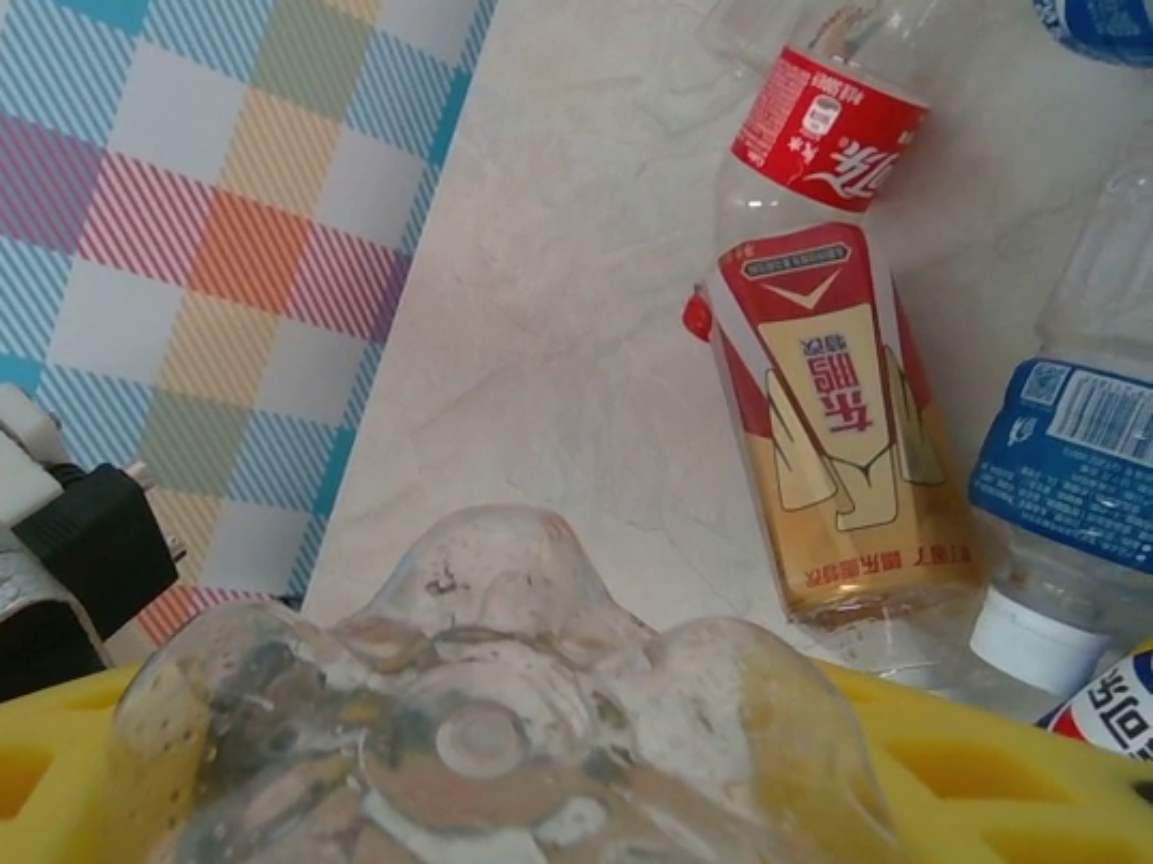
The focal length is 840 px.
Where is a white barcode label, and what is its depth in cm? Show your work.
Position in the image: (1102, 410)
Edges: (1100, 449), (1121, 381)
Size in pixels = sqrt((1121 - 1100)^2 + (449 - 381)^2) = 71 px
True size ≈ 1.8 cm
Distance = focal length * true size / size in pixels = 840 * 1.8 / 71 = 21.3 cm
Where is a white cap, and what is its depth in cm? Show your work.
Position in the image: (1040, 650)
Edges: (1021, 678), (1047, 619)
Size in pixels = sqrt((1047 - 1021)^2 + (678 - 619)^2) = 64 px
True size ≈ 1.9 cm
Distance = focal length * true size / size in pixels = 840 * 1.9 / 64 = 24.9 cm
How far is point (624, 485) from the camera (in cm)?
44.8
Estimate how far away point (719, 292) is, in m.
0.32
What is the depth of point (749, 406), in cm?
30.7
